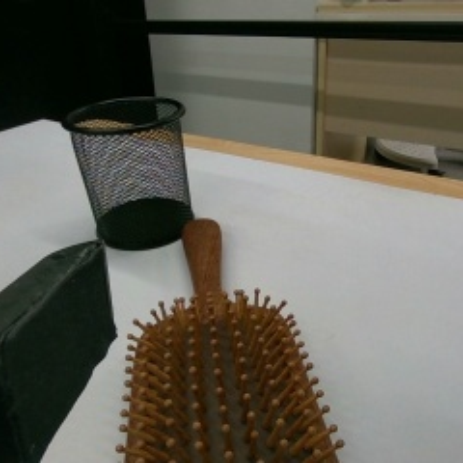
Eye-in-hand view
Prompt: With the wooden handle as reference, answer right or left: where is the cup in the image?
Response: left

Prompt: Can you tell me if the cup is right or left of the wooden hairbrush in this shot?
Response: left

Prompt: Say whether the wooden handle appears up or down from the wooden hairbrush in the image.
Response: up

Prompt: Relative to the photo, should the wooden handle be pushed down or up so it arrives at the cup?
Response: up

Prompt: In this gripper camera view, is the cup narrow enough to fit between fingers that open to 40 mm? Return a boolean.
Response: false

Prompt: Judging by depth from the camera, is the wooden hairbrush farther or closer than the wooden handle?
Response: closer

